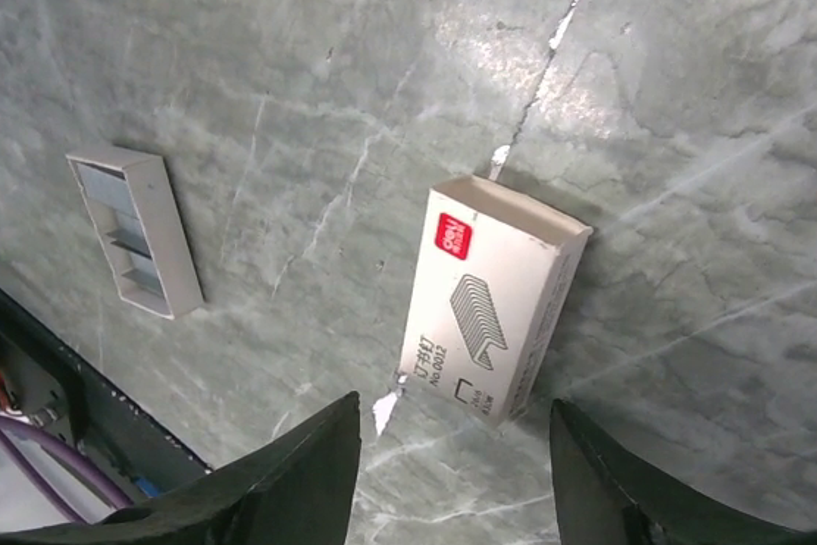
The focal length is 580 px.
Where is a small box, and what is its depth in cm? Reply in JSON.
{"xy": [125, 182], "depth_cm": 17.4}
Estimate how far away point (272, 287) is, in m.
0.186
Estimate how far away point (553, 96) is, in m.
0.114
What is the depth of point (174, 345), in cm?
23.6
